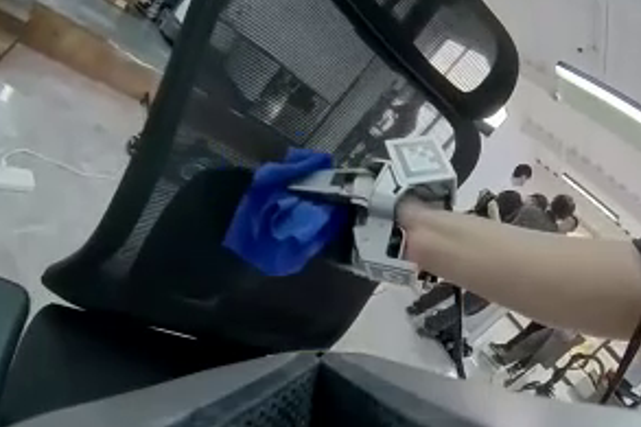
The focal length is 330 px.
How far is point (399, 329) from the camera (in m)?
2.282
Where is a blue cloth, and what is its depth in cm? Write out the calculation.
Pixel: (276, 231)
Opposite edges: (255, 179), (323, 248)
Apparent span = √((323 − 255)² + (248 − 179)²) = 97 px
True span ≈ 10.2 cm
Depth = focal length × true span ÷ apparent span = 330 × 10.2 ÷ 97 = 34.7 cm
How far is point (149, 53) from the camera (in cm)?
222.5
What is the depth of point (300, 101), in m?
0.410
